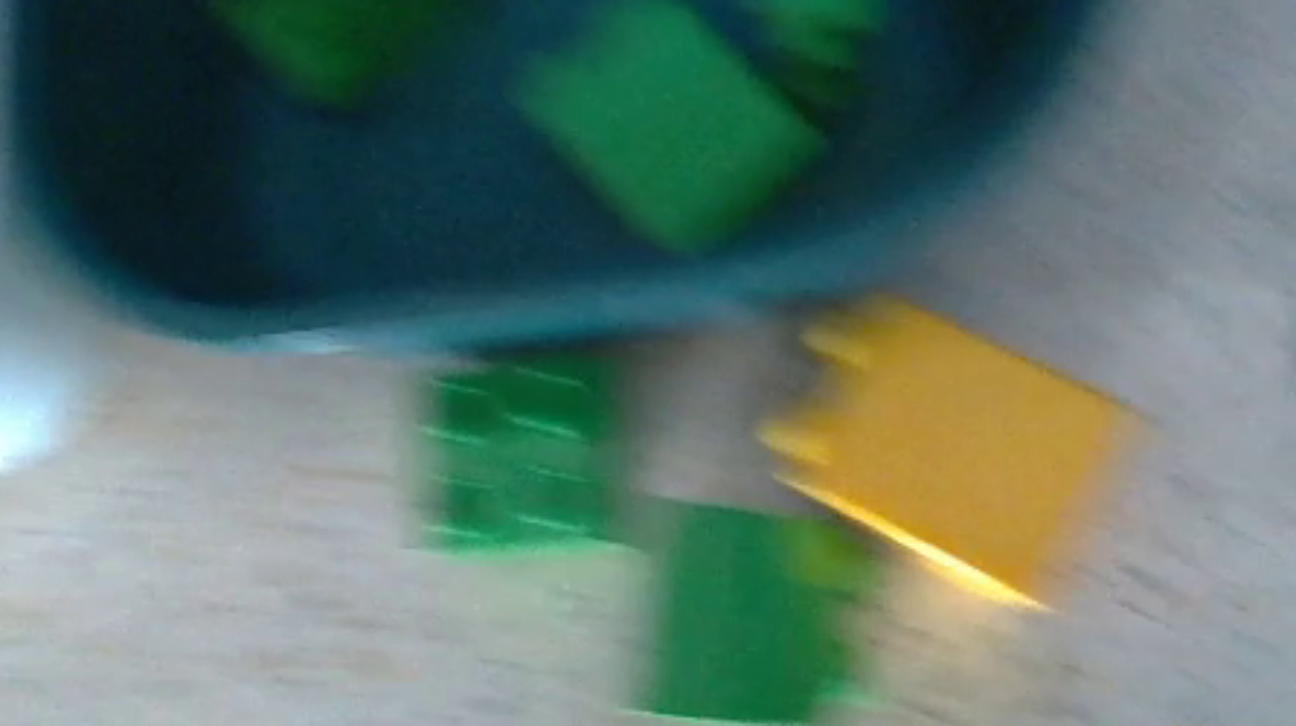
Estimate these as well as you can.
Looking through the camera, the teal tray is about 217 mm away.
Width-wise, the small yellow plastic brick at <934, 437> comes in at 40 mm.
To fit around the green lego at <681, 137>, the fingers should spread 42 mm.
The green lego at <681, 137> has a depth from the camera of 193 mm.
